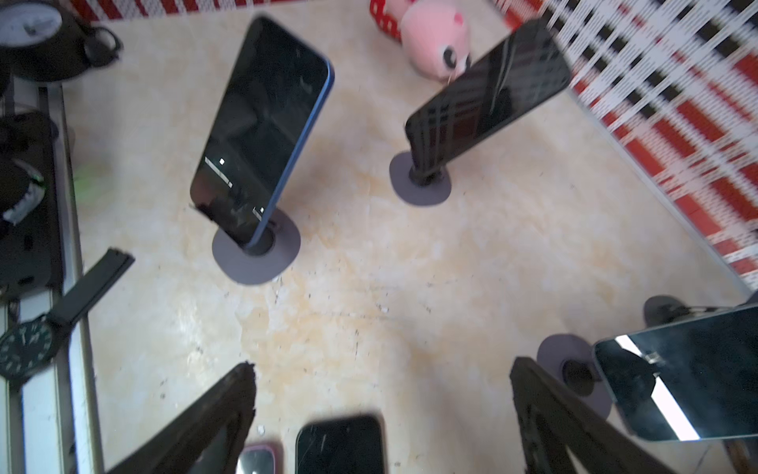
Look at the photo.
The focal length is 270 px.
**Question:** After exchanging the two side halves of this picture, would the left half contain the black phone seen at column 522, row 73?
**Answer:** yes

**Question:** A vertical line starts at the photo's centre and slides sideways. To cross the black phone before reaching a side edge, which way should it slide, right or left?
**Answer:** right

